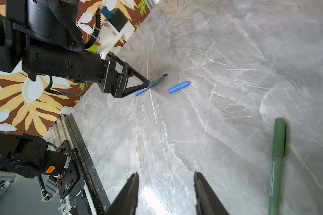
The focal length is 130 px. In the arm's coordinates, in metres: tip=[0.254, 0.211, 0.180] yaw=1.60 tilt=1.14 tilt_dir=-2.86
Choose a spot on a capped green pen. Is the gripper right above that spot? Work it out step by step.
Capped green pen: at (275, 171)
Going straight down, the gripper lands at: (212, 193)
Error right in the picture ≈ 0.096 m
Error up in the picture ≈ 0.022 m
Picture right, in the arm's axes = (cos(yaw), sin(yaw)) = (cos(1.60), sin(1.60)) = (-0.029, 1.000)
Picture up, in the arm's axes = (-sin(yaw), cos(yaw)) = (-1.000, -0.029)
Move = error right * picture right + error up * picture up = 0.096 * (-0.029, 1.000) + 0.022 * (-1.000, -0.029) = (-0.025, 0.095) m
New position = tip + move = (0.254, 0.211) + (-0.025, 0.095) = (0.229, 0.306) m
Length of the move = sqrt((-0.025)^2 + 0.095^2) = 0.098 m
Lined up (within 0.02 m)? 0.098 >= 0.02, so no
